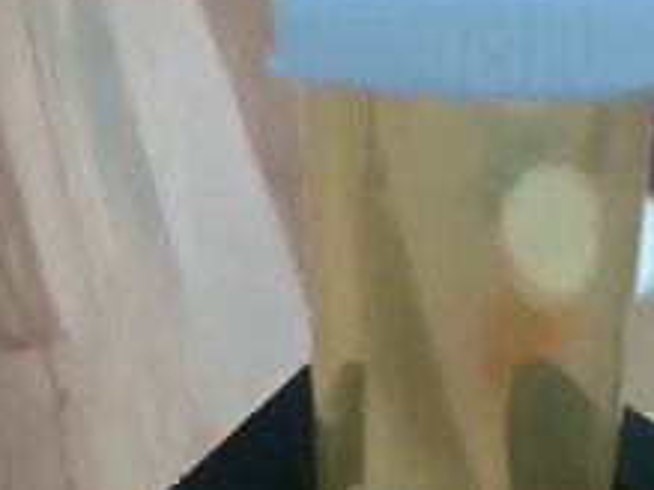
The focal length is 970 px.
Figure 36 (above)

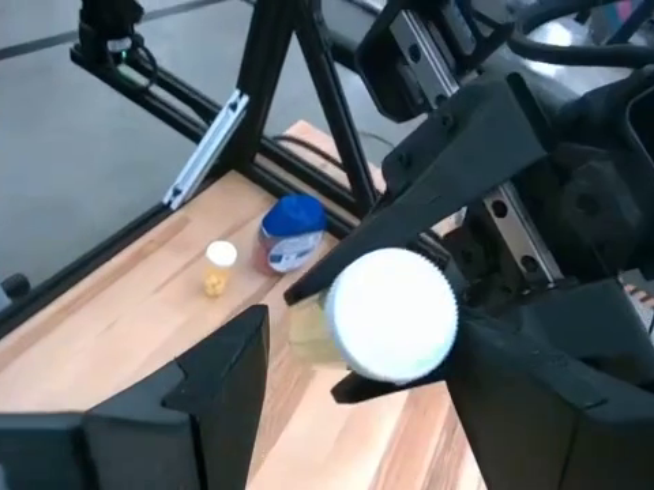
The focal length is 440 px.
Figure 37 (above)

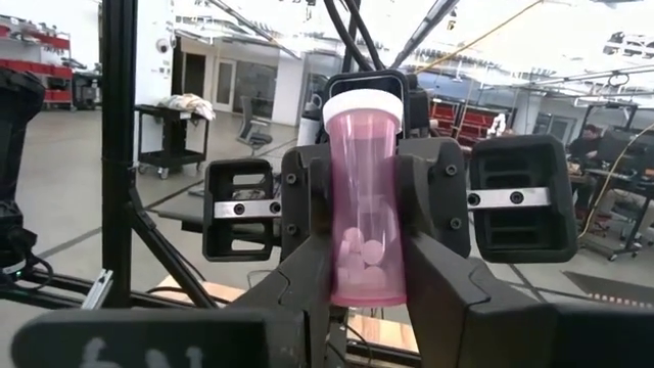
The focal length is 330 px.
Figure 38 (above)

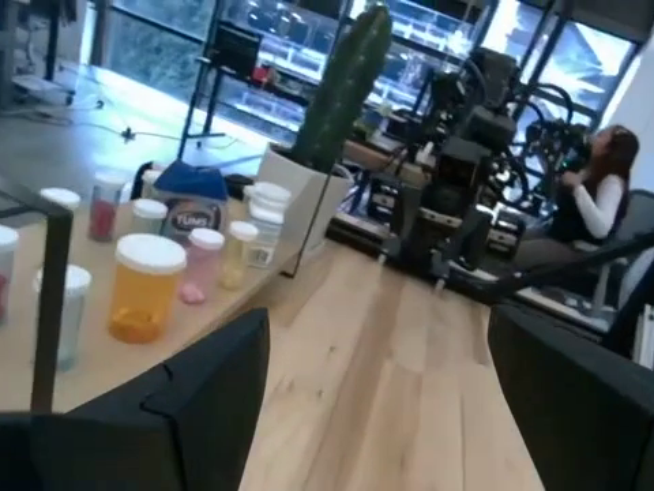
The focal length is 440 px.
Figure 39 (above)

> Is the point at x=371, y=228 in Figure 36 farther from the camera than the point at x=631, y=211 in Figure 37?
No.
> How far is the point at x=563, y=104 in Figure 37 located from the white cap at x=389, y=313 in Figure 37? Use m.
0.098 m.
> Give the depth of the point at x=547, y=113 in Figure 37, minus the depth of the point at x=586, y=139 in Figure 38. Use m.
-4.532 m.
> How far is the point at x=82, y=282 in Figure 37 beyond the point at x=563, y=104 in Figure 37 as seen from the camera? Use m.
0.264 m.
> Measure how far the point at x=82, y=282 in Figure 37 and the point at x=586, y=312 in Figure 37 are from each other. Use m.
0.413 m.
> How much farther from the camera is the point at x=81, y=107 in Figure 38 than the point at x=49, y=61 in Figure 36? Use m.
4.819 m.
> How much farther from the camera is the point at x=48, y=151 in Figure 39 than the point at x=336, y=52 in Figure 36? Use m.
2.950 m.
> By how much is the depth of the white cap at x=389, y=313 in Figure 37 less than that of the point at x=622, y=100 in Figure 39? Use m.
3.857 m.
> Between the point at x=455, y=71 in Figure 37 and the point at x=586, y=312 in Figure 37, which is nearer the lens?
The point at x=586, y=312 in Figure 37.
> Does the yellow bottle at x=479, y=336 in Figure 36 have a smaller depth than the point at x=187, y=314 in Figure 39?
Yes.
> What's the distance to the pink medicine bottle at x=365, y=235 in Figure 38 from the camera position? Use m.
0.099 m.
